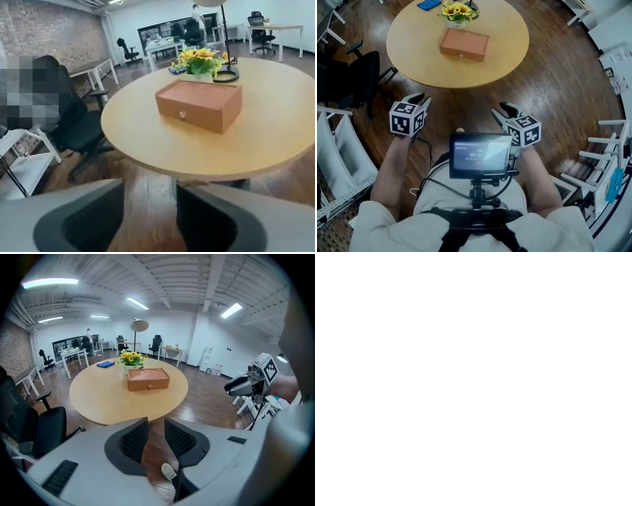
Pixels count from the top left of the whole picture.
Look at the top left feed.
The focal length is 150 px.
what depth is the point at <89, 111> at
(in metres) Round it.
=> 1.4m
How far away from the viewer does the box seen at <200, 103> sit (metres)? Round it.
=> 0.4m
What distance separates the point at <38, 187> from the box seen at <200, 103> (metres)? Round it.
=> 1.7m
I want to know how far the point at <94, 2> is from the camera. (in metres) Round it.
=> 3.6m
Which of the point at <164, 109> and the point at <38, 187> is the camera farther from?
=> the point at <38, 187>
